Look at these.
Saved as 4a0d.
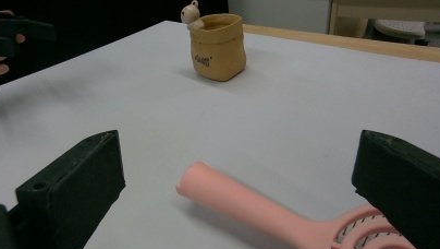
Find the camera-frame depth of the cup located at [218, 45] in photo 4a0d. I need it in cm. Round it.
31 cm
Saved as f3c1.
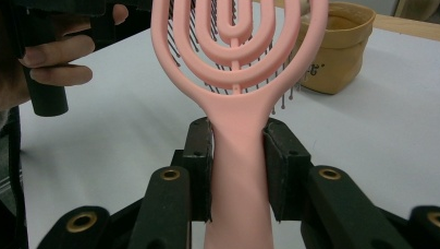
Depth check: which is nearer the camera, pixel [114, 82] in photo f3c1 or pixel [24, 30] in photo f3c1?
pixel [24, 30] in photo f3c1
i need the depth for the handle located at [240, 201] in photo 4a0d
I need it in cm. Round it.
16 cm
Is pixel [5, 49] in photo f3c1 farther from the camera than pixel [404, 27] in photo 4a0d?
no
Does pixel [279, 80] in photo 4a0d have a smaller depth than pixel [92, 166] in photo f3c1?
no
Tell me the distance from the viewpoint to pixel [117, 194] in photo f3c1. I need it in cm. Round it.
22 cm
